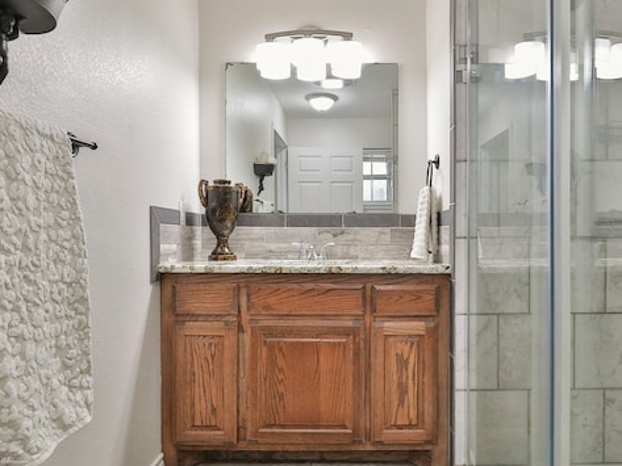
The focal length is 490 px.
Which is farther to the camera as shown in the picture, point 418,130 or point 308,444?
point 418,130

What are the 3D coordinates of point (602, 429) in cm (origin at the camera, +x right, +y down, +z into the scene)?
(59, 40, 97)

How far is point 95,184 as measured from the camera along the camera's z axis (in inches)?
57.7

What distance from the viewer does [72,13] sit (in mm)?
1338

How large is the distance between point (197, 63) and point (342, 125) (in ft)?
2.75

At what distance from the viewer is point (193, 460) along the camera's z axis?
6.98 ft

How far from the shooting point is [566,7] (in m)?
1.07

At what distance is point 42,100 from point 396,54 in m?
1.85

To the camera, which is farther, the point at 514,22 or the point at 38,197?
the point at 514,22

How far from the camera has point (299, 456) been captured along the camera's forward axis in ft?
6.96

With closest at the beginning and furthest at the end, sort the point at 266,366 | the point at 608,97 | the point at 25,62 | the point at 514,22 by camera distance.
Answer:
the point at 608,97 < the point at 25,62 < the point at 514,22 < the point at 266,366

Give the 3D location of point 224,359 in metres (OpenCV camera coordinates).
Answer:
(-0.35, 0.52, 2.05)

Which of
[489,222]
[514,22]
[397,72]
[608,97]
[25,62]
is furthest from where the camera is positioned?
[397,72]

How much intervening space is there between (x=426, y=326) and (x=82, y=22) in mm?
1592

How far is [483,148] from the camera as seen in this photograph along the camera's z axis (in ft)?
5.53

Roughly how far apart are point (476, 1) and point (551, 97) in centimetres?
78

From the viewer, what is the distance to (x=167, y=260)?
2.12m

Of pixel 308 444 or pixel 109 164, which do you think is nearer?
pixel 109 164

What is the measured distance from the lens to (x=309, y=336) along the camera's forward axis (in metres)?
2.03

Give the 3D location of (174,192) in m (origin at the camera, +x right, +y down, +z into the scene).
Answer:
(-0.61, -0.18, 2.21)

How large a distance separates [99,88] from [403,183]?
1581 mm

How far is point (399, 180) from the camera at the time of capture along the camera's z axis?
2.58 meters

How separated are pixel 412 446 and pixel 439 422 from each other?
16 cm
